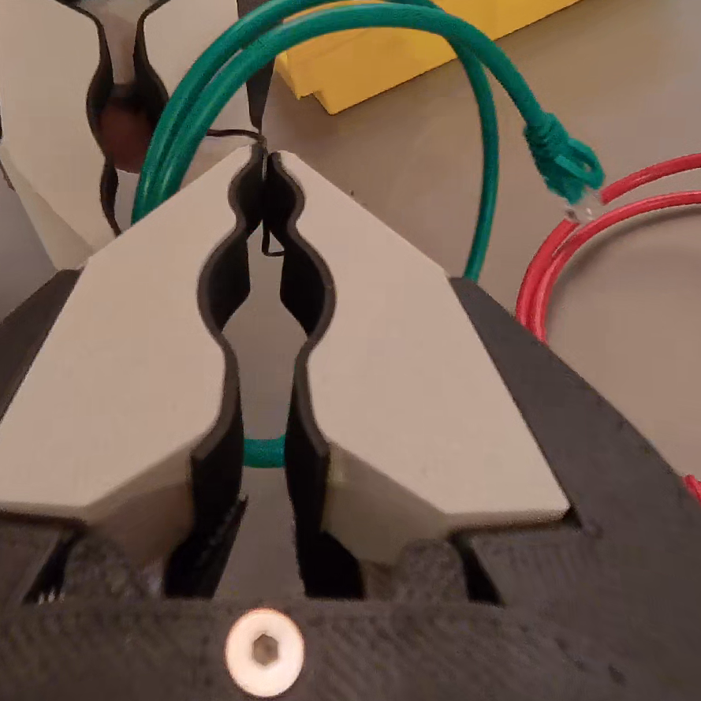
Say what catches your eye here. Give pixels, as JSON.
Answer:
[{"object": "thin black tie", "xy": [268, 226]}]

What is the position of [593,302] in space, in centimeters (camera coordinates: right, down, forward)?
(9.9, -2.5, 28.6)

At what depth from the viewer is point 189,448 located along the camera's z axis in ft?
0.235

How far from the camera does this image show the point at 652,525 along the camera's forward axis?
73mm

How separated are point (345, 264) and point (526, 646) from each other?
0.055 meters

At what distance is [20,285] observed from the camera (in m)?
0.408

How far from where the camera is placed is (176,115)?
130mm

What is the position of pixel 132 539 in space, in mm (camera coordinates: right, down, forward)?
(-24, 19, 70)

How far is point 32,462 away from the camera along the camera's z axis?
0.068m

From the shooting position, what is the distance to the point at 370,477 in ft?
0.238

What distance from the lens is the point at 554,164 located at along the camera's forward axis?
180 millimetres

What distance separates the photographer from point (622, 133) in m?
0.345
